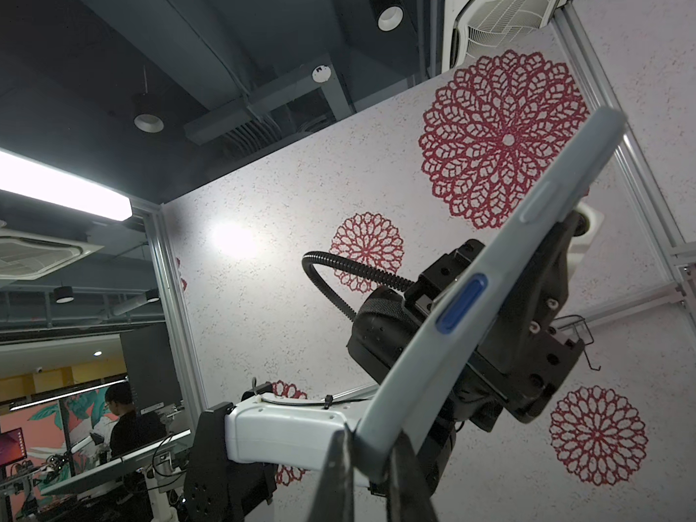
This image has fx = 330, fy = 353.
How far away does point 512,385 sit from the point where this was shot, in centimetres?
17 centimetres
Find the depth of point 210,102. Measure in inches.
105 inches
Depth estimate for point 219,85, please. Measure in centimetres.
254 centimetres
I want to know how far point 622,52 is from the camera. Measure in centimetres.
56 centimetres
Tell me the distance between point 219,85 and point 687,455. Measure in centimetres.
298 centimetres
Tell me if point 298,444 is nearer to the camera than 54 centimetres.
yep
